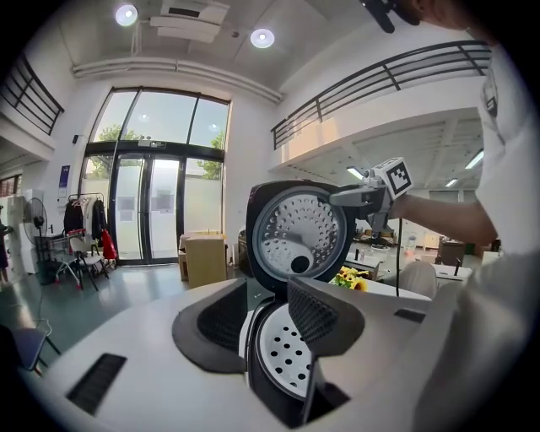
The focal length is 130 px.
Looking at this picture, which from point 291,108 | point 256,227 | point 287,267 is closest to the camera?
point 256,227

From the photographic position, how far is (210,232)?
9.363 ft

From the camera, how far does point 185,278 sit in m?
1.87

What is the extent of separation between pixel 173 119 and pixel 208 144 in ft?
3.80

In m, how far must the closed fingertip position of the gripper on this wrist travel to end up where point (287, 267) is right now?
0.21

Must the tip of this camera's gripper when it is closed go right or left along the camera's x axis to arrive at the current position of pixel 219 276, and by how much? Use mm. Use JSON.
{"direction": "left", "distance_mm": 705}

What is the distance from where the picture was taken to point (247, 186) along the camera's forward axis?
3146mm

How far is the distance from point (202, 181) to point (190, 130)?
1376 millimetres

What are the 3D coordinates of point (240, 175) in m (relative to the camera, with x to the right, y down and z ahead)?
(-0.645, -1.030, 3.047)

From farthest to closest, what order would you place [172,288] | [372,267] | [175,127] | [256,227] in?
[175,127]
[172,288]
[372,267]
[256,227]

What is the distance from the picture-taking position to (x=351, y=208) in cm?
26.9

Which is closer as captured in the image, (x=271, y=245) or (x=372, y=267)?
(x=271, y=245)

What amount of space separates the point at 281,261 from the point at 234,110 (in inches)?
161.79

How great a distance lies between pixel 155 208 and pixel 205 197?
45.28 inches

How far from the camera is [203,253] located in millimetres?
1620

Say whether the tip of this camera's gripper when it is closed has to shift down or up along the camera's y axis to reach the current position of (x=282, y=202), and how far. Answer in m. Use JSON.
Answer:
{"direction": "up", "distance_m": 0.083}

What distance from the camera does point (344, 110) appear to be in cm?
171.3

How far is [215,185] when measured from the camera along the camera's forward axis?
294.5cm

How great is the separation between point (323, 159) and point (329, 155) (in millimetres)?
298

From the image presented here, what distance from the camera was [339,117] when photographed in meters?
1.66

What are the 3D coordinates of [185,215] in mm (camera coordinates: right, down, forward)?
(-1835, -20, 2586)

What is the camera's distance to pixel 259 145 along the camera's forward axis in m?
3.29

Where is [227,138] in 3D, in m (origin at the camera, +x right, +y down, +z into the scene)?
(-0.995, -1.964, 2.852)

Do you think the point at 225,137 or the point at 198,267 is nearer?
the point at 198,267

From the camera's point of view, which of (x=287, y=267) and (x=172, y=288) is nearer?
(x=287, y=267)

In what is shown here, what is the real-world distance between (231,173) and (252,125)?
1.64 m

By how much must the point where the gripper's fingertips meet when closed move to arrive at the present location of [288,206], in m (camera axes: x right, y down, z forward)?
(0.039, -0.075, 0.157)
